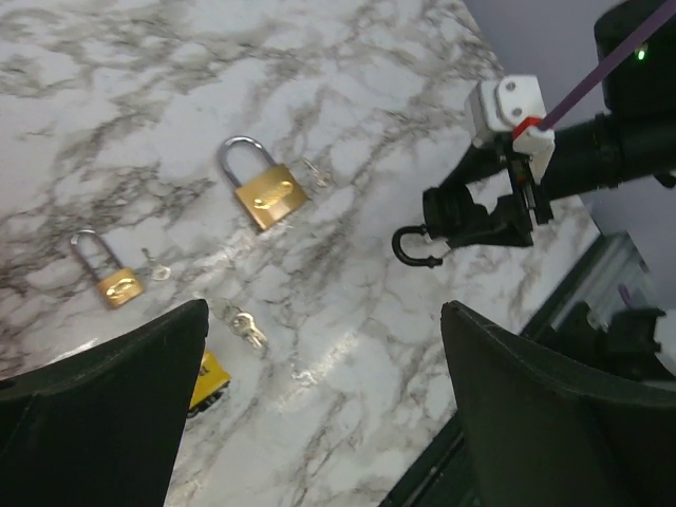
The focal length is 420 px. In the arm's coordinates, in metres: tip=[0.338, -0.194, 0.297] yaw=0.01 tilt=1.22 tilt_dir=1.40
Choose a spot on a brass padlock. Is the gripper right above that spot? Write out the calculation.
Brass padlock: pixel (273, 194)
Where the gripper would land: (206, 357)
Error right in the picture ≈ 0.049 m
Error up in the picture ≈ 0.168 m
Picture right, in the arm's axes = (cos(yaw), sin(yaw)) = (cos(0.01), sin(0.01)) = (1.000, 0.010)
Picture up, in the arm's axes = (-sin(yaw), cos(yaw)) = (-0.010, 1.000)
Move = error right × picture right + error up × picture up = 0.049 × (1.000, 0.010) + 0.168 × (-0.010, 1.000) = (0.047, 0.168) m
Goal = tip + move = (0.338, -0.194) + (0.047, 0.168) = (0.385, -0.026) m
Length of the move = √(0.047² + 0.168²) = 0.174 m
Lined up (within 0.02 m)? 0.174 ≥ 0.02, so no
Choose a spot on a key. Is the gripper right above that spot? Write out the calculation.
Key: pixel (243, 324)
Where the gripper would land: (206, 357)
Error right in the picture ≈ 0.031 m
Error up in the picture ≈ 0.033 m
Picture right, in the arm's axes = (cos(yaw), sin(yaw)) = (cos(0.01), sin(0.01)) = (1.000, 0.010)
Picture up, in the arm's axes = (-sin(yaw), cos(yaw)) = (-0.010, 1.000)
Move = error right × picture right + error up × picture up = 0.031 × (1.000, 0.010) + 0.033 × (-0.010, 1.000) = (0.031, 0.033) m
Goal = tip + move = (0.338, -0.194) + (0.031, 0.033) = (0.369, -0.161) m
Length of the move = √(0.031² + 0.033²) = 0.045 m
Lined up (within 0.02 m)? 0.045 ≥ 0.02, so no
